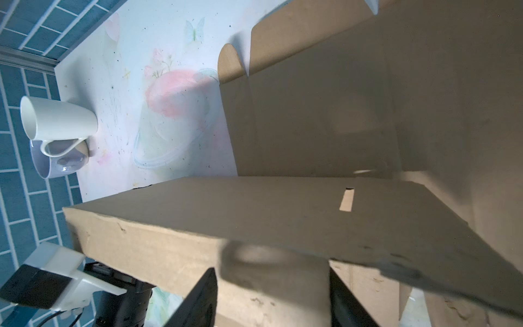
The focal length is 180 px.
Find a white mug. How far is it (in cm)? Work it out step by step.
Pixel: (53, 120)
Endpoints: (52, 156), (61, 101)
Span in pixels = √((61 − 52)² + (156 − 101)²) = 56 px
Real span ≈ 11.6 cm
Distance = focal length × real span ÷ span in pixels = 180 × 11.6 ÷ 56 = 37.3 cm
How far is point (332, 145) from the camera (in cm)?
22.5
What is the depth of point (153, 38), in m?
0.337
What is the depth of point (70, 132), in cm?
41.2
